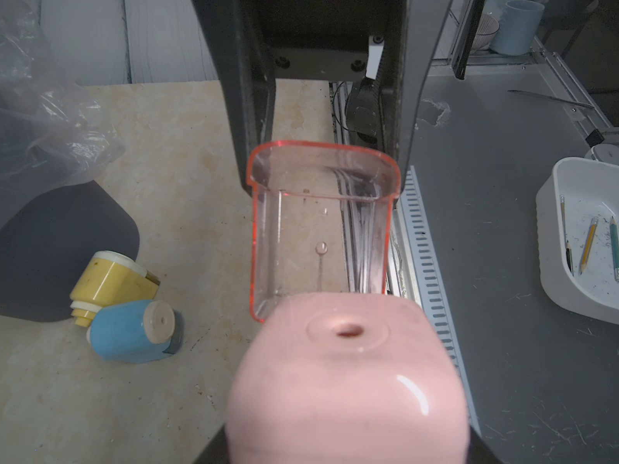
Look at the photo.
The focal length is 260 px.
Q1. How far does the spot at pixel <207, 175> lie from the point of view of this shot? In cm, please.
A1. approx. 51.6 centimetres

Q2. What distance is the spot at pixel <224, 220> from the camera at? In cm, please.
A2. approx. 46.3 centimetres

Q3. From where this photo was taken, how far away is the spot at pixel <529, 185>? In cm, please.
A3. approx. 44.6 centimetres

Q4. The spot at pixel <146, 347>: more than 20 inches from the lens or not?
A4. no

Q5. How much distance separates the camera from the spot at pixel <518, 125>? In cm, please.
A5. approx. 52.1 centimetres

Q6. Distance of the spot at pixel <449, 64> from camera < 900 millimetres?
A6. yes

